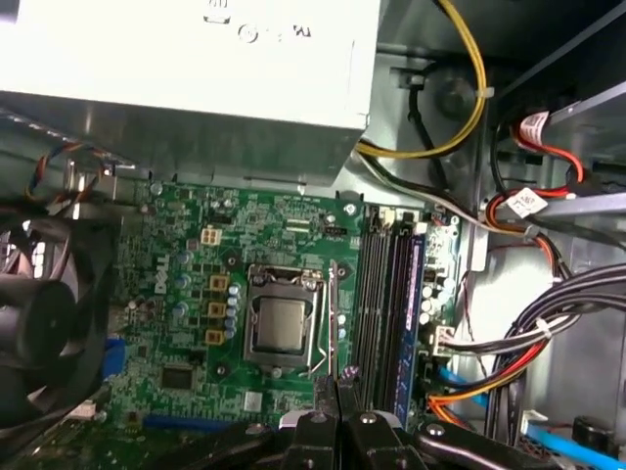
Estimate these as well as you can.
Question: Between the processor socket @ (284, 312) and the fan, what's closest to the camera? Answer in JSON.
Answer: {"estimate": "fan"}

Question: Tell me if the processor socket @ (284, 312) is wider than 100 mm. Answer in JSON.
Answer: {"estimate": false}

